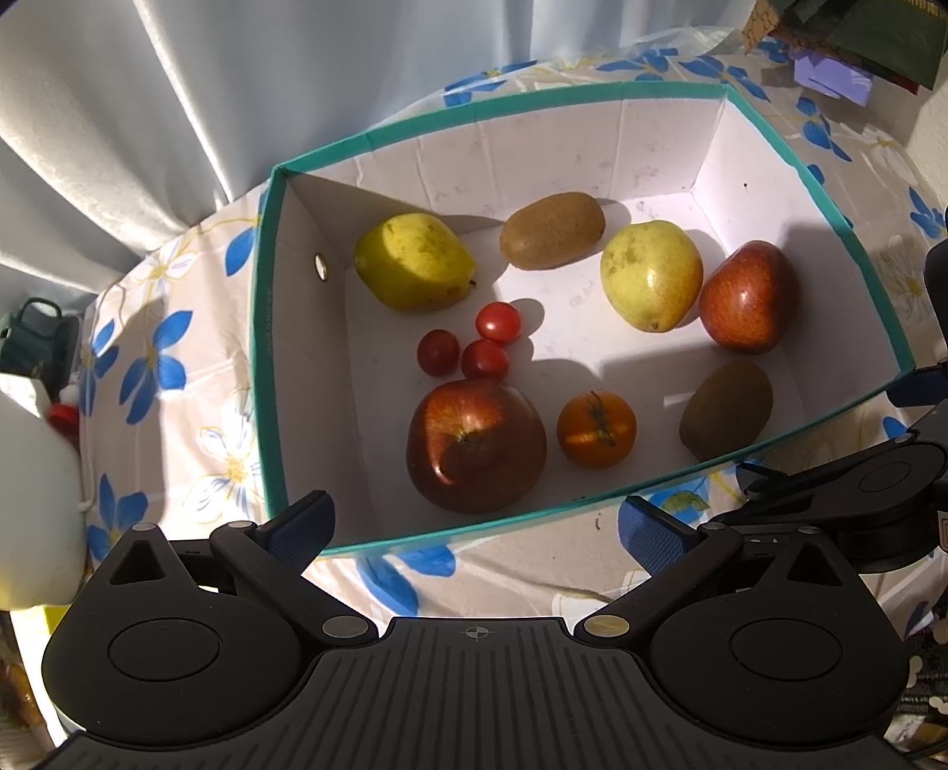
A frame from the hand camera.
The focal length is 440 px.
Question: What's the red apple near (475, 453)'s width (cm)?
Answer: 6.6

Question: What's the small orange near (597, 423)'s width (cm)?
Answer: 4.1

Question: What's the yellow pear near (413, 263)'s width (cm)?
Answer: 6.0

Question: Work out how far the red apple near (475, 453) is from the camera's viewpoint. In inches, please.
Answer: 7.7

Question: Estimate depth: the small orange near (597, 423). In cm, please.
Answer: 21.1

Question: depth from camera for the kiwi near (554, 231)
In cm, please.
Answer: 25.6

